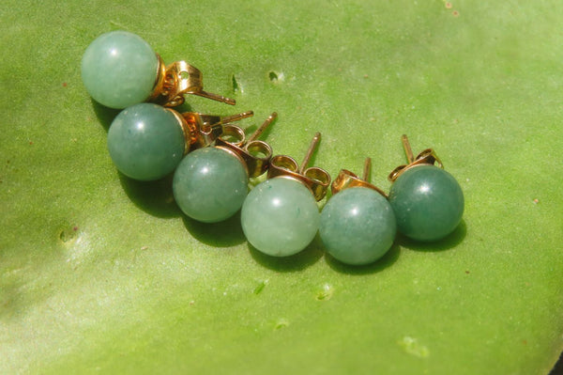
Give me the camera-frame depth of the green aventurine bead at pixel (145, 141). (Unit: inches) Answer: The green aventurine bead at pixel (145, 141) sits about 2.9 in away.
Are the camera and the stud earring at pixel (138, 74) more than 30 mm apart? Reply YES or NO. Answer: YES.
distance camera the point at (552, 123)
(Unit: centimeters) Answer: It's roughly 8.1 cm from the lens.
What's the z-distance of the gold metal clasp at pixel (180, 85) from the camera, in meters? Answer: Around 0.076 m.
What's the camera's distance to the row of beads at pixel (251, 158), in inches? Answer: 3.0 in from the camera.
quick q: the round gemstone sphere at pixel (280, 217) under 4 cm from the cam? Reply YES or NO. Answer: NO.
